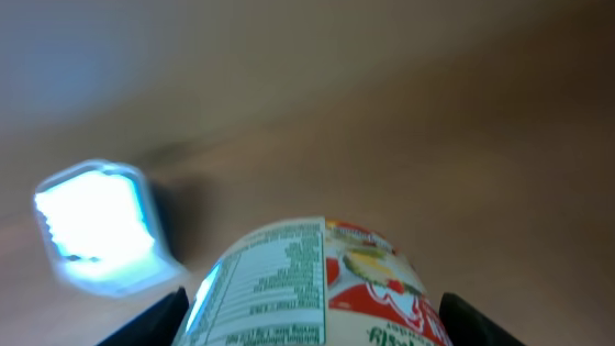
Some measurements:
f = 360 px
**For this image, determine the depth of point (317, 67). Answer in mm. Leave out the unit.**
417

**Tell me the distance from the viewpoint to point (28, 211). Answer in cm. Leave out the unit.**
46.7

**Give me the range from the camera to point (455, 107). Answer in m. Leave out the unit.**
0.402

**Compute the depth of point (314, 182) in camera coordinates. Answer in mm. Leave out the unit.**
398

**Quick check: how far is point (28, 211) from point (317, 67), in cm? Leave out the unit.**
41.9

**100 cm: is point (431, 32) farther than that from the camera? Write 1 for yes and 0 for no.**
0

